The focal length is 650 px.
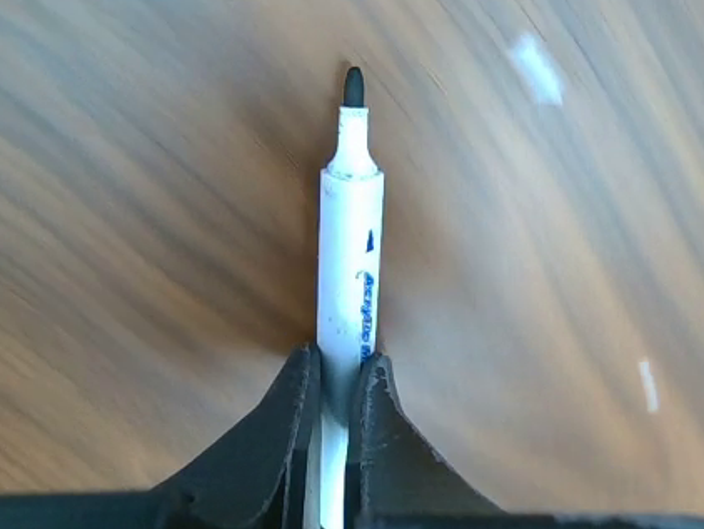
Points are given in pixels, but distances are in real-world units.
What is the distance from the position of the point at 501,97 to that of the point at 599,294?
5.4 centimetres

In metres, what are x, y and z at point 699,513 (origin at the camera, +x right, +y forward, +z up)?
(0.100, 0.182, -0.071)

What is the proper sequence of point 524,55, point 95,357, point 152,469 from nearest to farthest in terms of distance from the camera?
1. point 152,469
2. point 524,55
3. point 95,357

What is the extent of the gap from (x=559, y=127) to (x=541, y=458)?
0.09 metres

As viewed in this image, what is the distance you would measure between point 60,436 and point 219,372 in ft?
0.14

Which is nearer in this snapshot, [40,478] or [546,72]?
[546,72]

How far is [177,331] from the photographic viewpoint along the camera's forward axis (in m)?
0.15

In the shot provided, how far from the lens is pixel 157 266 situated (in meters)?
0.14

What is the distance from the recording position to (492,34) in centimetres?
12.8

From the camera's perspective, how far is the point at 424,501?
0.07m

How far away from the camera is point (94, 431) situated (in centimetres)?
16.2

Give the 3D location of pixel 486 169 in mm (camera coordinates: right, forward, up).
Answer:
(29, 139, 20)

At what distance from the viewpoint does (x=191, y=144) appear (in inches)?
5.30

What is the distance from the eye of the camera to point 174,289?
5.81 inches

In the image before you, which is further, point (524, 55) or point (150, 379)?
point (150, 379)

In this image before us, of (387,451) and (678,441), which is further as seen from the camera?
(678,441)

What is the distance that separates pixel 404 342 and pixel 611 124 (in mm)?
67

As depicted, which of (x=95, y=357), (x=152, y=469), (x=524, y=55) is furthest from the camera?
(x=95, y=357)

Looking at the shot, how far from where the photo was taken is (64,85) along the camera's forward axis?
0.13m

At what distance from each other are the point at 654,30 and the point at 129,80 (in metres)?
0.11

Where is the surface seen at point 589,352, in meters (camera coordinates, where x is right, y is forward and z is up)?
(0.059, 0.158, -0.022)

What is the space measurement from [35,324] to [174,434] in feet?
0.14

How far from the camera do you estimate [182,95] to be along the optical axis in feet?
0.43
